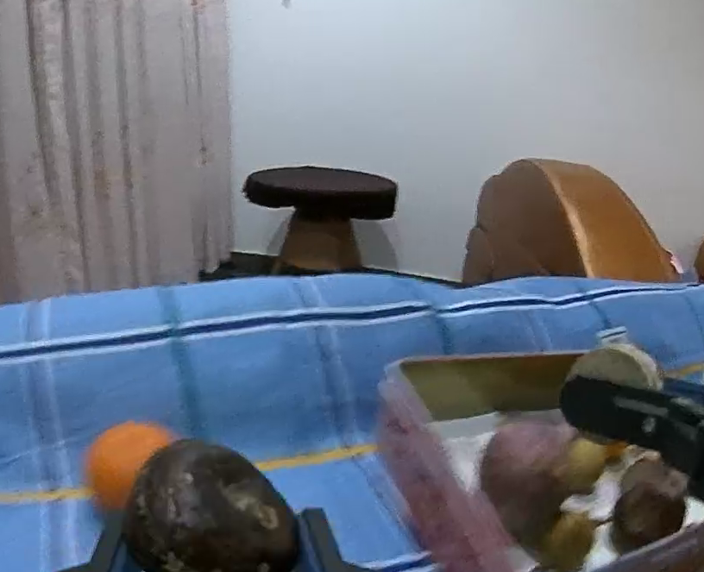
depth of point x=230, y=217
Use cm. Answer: Approximately 249.1 centimeters.
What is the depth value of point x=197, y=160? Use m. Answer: Approximately 2.091 meters.
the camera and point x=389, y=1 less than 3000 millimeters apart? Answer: Yes.
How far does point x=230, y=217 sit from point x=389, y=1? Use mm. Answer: Approximately 1311 millimeters.
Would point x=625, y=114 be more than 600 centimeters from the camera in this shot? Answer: No.
